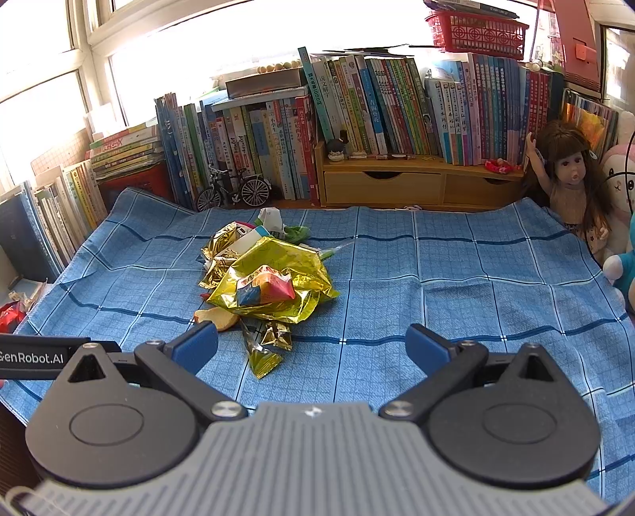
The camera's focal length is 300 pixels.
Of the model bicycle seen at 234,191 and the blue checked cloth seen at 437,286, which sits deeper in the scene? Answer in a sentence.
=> I'd go with the model bicycle.
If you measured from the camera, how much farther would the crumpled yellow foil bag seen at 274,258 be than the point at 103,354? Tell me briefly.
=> Roughly 0.332 m.
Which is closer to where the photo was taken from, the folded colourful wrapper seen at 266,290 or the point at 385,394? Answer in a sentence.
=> The nearer one is the point at 385,394.
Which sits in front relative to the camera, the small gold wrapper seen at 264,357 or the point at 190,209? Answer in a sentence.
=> The small gold wrapper seen at 264,357 is in front.
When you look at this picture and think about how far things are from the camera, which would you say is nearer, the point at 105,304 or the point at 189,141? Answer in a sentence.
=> The closer one is the point at 105,304.
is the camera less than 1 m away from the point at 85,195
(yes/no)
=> Yes.
